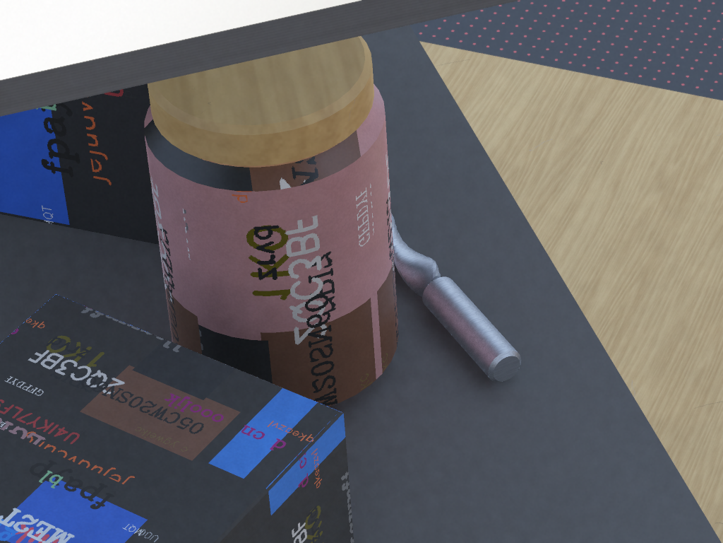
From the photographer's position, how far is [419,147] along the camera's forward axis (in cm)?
91.3

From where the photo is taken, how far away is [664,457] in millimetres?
785

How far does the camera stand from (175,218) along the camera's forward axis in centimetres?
76.7

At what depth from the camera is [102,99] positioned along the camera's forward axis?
33.26 inches

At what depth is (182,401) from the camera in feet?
2.37

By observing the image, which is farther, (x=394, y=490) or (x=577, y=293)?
(x=577, y=293)

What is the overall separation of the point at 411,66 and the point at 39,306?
7.09 inches

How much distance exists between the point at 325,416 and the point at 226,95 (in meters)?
0.10

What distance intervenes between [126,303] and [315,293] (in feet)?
0.34

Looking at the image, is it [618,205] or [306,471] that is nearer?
[306,471]

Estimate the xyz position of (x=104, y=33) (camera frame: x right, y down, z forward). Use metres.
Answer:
(-0.046, -0.043, 0.467)

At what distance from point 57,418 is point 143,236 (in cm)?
16.6

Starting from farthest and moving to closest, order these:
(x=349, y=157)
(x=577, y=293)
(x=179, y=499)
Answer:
(x=577, y=293) > (x=349, y=157) > (x=179, y=499)

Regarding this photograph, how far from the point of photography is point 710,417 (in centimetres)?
122.7

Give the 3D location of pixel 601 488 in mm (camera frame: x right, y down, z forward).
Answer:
(72, 65, 776)

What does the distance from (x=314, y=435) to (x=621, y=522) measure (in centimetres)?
10.9

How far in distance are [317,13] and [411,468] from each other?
0.34 meters

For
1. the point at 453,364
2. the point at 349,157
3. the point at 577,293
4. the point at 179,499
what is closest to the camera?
the point at 179,499

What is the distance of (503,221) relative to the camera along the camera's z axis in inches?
34.56

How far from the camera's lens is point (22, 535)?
686 mm

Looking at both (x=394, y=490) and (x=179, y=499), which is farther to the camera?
(x=394, y=490)

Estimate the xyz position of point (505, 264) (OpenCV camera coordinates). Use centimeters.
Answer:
(4.8, -0.2, 86.0)

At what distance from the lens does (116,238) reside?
882 mm
